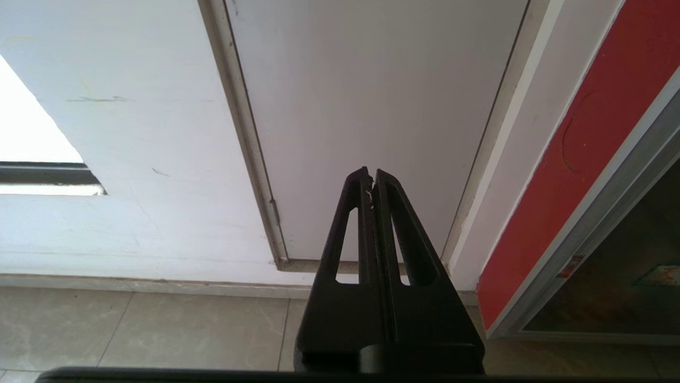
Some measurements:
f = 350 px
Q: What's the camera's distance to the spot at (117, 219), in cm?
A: 102.5 centimeters
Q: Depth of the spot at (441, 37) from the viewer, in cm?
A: 61.8 centimeters
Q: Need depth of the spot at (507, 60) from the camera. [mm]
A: 639 millimeters
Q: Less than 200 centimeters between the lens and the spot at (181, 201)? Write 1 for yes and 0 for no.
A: 1
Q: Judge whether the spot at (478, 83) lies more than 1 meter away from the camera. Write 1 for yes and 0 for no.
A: 0
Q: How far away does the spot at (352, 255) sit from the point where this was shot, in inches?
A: 43.8 inches
